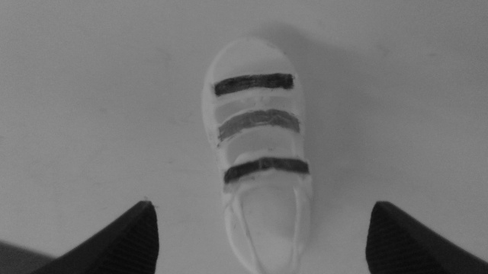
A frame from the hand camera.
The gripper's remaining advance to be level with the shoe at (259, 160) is 5.9 cm.
